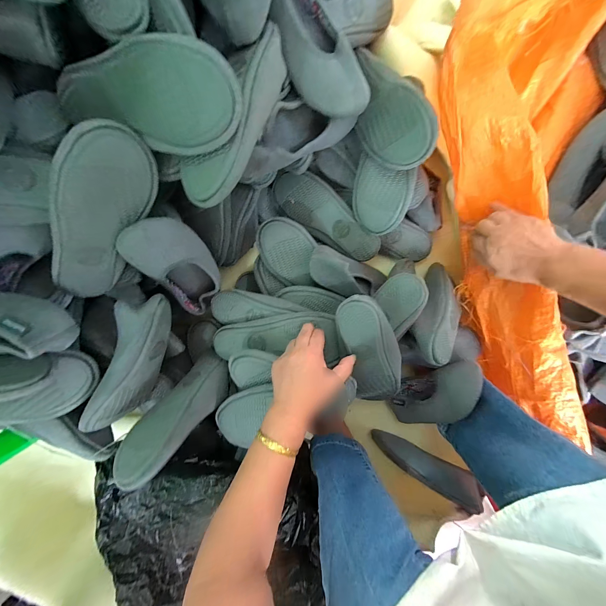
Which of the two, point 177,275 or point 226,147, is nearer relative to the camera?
point 226,147

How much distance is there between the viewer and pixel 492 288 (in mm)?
446

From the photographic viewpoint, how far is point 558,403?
41.9 centimetres

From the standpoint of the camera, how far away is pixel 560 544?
222 mm

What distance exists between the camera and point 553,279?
13.26 inches

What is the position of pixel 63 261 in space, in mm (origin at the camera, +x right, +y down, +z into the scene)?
(-304, -52, 330)

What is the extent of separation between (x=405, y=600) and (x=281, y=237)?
46.6 centimetres

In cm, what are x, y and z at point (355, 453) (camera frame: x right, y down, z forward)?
(9.9, 28.4, 48.8)

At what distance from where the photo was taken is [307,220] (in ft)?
1.68

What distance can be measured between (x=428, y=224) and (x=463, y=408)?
0.34m

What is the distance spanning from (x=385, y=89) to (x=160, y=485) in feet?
2.33

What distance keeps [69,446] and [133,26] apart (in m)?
0.56

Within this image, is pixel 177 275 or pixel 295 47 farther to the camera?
pixel 177 275

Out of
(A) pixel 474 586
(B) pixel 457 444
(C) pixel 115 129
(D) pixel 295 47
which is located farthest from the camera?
(B) pixel 457 444

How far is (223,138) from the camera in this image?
11.29 inches

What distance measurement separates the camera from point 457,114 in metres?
0.35

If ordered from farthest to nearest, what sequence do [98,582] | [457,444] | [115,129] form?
[98,582]
[457,444]
[115,129]

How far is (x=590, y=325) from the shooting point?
0.39m

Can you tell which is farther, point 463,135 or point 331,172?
point 331,172

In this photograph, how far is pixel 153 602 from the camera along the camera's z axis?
1.434 feet

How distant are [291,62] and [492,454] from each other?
1.950ft

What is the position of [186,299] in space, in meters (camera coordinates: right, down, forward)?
(-0.228, -0.007, 0.510)

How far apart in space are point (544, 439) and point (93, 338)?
64.7cm
